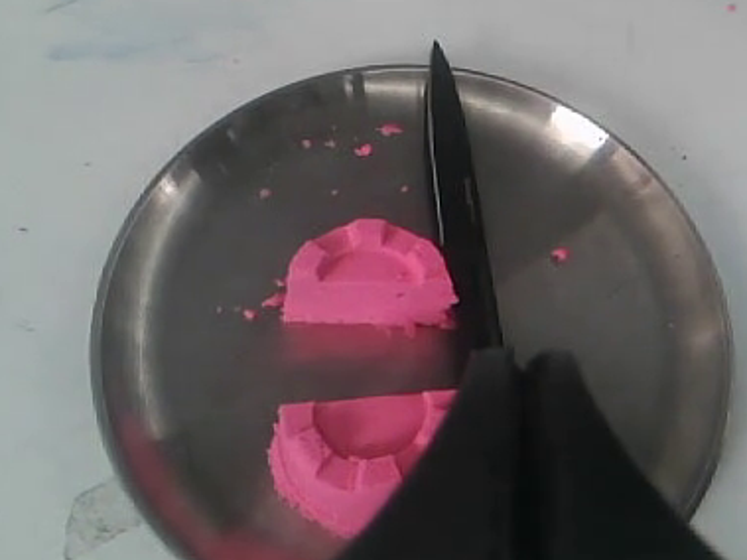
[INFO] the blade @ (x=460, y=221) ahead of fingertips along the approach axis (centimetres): 30.7
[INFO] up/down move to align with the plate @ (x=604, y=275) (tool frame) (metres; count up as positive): -0.133
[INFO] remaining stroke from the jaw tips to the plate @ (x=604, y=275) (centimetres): 29.9
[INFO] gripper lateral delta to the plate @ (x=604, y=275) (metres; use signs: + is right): 0.041
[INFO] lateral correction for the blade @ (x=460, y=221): left
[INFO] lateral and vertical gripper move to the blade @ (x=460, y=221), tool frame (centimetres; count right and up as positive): [-2.6, -11.0]
